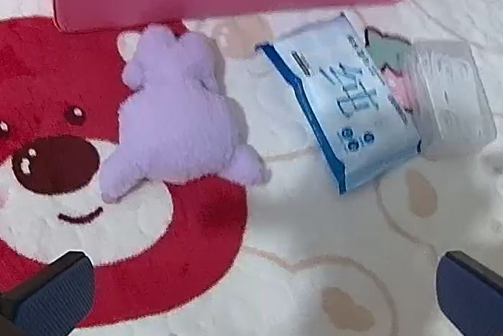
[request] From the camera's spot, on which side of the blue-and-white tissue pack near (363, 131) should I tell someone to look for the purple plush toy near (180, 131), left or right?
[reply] left
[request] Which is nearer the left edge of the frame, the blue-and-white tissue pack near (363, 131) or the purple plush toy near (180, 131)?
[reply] the purple plush toy
